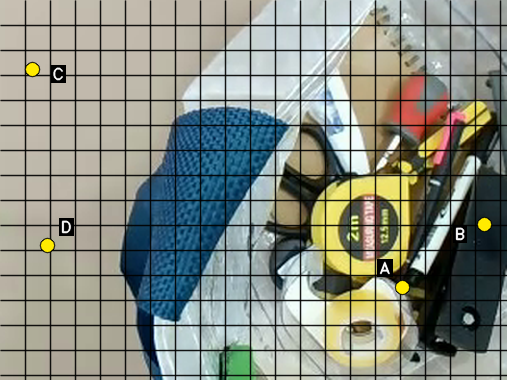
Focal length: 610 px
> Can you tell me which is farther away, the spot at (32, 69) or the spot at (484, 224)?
The spot at (32, 69)
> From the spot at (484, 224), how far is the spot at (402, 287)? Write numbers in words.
Six centimetres
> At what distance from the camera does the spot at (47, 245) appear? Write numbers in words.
Thirty-eight centimetres
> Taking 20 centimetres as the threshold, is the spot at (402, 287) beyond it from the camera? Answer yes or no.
Yes
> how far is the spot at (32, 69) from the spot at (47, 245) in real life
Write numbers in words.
Twelve centimetres
